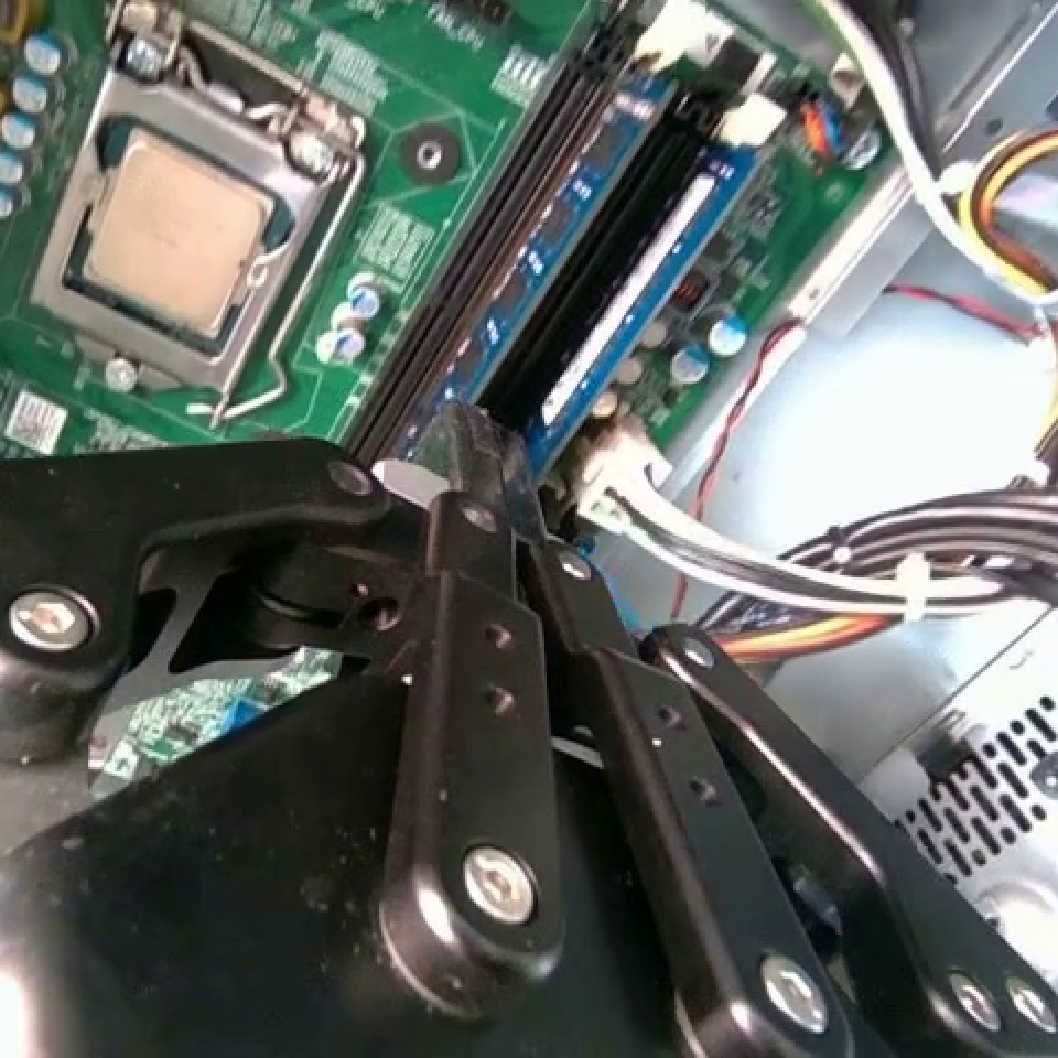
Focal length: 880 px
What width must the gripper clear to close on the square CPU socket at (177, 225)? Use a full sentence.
The estimated width of the square CPU socket at (177, 225) is 0.031m.
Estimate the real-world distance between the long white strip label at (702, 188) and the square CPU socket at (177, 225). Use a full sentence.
The vector from the long white strip label at (702, 188) to the square CPU socket at (177, 225) has a length of 0.100m.
